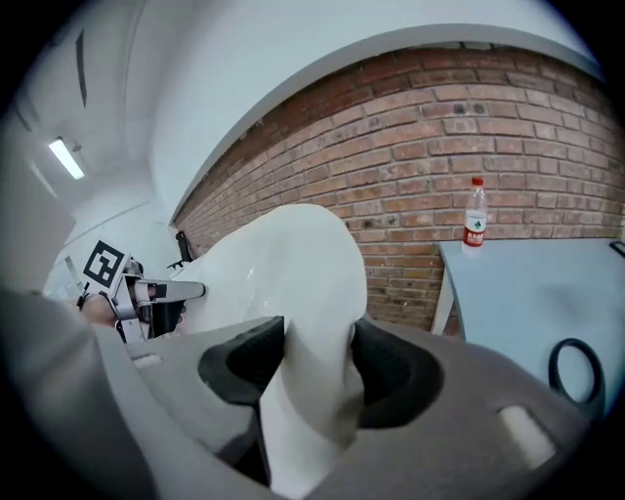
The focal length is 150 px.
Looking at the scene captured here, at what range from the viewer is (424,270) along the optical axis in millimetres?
530

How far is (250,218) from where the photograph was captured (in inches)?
37.55

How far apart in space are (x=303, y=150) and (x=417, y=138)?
0.439 metres

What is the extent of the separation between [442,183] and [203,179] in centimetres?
163.9

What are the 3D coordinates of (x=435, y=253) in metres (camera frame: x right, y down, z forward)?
(0.469, 0.032, 0.482)

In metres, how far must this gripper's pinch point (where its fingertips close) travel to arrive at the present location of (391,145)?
0.559

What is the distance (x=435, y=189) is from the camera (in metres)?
0.399

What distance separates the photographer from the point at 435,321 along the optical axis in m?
0.549

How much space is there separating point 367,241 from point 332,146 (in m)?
0.411

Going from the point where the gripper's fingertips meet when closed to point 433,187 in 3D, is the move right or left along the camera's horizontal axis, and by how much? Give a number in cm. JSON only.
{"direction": "right", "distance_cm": 40.5}

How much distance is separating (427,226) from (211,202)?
1.563m

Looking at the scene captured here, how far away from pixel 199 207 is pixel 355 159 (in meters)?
1.673

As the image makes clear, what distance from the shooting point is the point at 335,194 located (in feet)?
1.946

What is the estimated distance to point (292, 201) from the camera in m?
0.718

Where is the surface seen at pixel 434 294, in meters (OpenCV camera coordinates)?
(0.540, 0.222, 0.544)

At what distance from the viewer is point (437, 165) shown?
14.28 inches

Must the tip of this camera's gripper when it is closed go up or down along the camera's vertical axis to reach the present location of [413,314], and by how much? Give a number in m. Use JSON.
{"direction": "down", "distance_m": 0.308}

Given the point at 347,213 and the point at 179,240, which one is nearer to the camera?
the point at 347,213

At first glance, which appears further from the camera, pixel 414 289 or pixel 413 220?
pixel 414 289

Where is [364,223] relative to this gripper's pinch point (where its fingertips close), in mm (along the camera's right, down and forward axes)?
(213, -144, 478)

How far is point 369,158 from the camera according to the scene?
465mm

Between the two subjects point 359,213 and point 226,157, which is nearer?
point 359,213

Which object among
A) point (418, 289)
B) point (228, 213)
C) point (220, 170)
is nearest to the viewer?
point (418, 289)

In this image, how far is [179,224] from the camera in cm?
227.8

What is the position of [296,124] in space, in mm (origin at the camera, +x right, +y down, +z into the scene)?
(-77, -512, 523)

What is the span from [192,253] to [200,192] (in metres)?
1.878

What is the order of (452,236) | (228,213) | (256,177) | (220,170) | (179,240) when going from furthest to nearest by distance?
(179,240) → (228,213) → (220,170) → (256,177) → (452,236)
